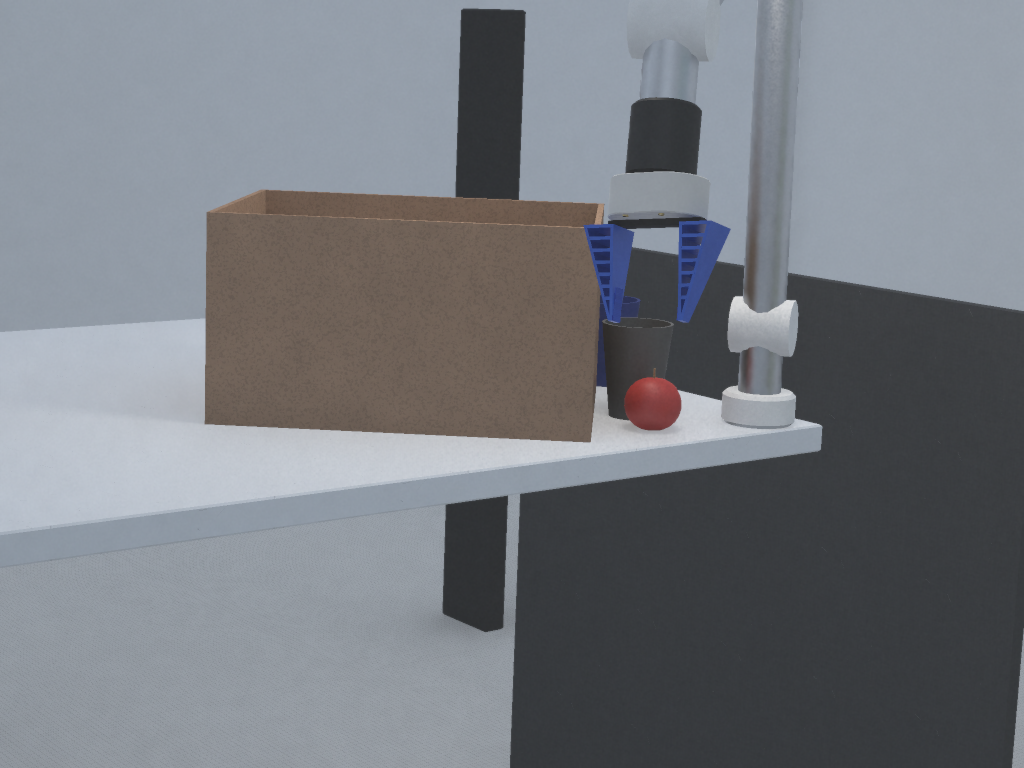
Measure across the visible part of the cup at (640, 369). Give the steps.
Actual size ≈ 6.6 cm
Edges: (605, 369), (666, 369)
Apparent size = 666 − 605 = 61 px
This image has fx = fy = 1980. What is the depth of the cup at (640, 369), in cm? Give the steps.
Distance = focal length × actual size ÷ apparent size = 1980 × 6.6 ÷ 61 = 214.2 cm
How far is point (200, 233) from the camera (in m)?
5.438
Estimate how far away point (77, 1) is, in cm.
516.7
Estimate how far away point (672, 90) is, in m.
1.621
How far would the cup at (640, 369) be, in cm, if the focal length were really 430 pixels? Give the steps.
Distance = focal length × actual size ÷ apparent size = 430 × 6.6 ÷ 61 = 46.5 cm
